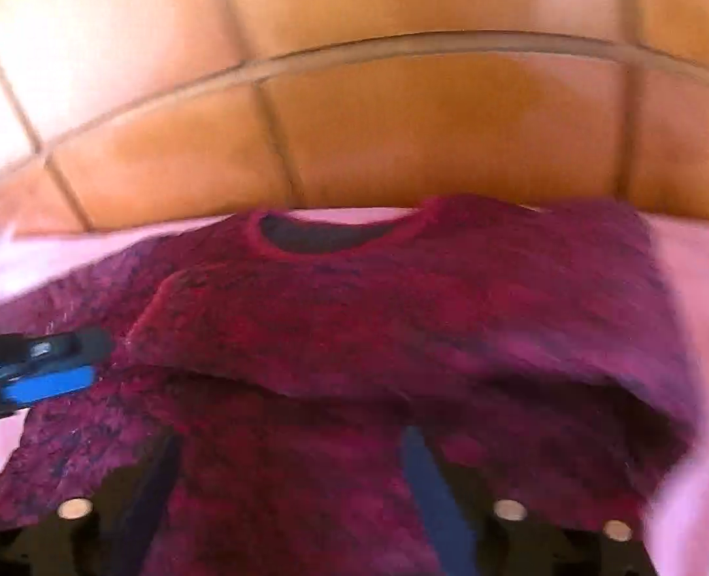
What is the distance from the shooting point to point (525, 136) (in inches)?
15.03

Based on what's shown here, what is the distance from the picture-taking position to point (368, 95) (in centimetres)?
38.9

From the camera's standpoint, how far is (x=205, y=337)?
231 millimetres

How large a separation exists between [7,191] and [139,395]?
62.8 cm

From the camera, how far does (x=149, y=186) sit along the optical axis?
506mm

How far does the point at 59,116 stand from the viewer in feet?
1.408

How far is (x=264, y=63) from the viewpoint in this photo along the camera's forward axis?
0.377 metres

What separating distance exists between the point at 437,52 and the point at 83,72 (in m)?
0.427

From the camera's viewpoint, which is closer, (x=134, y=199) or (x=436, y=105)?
(x=436, y=105)

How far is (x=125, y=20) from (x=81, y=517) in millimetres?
499

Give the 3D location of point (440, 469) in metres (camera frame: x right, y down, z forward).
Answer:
(0.024, 0.046, 0.096)

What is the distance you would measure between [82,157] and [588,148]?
0.657 meters

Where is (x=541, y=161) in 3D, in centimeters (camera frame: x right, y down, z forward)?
(20.6, -13.8, 39.4)

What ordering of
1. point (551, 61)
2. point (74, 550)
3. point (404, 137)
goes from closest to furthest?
point (74, 550) < point (551, 61) < point (404, 137)

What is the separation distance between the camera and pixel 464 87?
363 millimetres

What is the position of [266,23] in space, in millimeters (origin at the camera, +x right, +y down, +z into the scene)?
(-77, -274, 345)

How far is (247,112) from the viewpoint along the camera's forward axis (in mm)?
421

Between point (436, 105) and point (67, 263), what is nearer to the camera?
point (436, 105)

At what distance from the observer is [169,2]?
327 mm

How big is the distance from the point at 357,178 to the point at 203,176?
199 mm

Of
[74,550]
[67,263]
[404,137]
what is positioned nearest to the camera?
[74,550]

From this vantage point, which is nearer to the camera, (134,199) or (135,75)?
(135,75)

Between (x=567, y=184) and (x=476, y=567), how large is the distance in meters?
0.436
